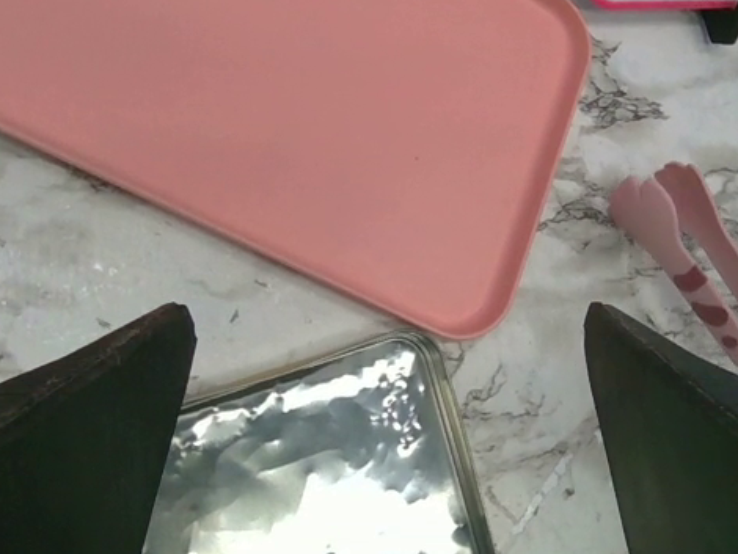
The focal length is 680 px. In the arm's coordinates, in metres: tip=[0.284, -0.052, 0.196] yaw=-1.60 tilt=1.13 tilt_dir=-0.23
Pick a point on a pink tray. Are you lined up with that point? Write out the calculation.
Pink tray: at (220, 19)
Going straight down, the gripper lands at: (239, 352)
Gap right in the image ~ -0.020 m
Gap up in the image ~ 0.158 m
Image right, in the arm's axes = (cos(yaw), sin(yaw)) = (cos(-1.60), sin(-1.60)) = (-0.029, -1.000)
Image up, in the arm's axes = (-sin(yaw), cos(yaw)) = (1.000, -0.029)
Move = gap right * image right + gap up * image up = -0.020 * (-0.029, -1.000) + 0.158 * (1.000, -0.029) = (0.159, 0.015) m
Goal = tip + move = (0.284, -0.052) + (0.159, 0.015) = (0.443, -0.037) m
Distance to move = sqrt(0.159**2 + 0.015**2) = 0.160 m
Lined up (within 0.02 m)? 0.160 >= 0.02, so no
